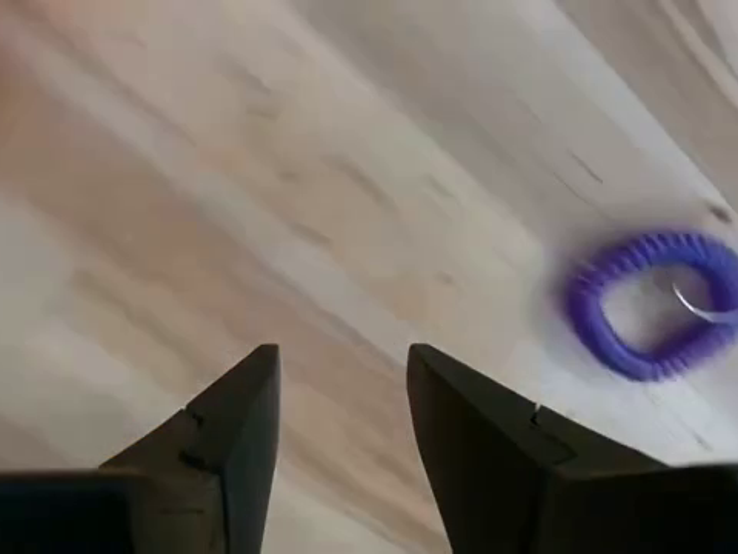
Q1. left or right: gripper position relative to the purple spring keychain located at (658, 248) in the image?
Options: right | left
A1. left

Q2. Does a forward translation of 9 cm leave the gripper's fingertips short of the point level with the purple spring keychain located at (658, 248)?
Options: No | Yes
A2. No

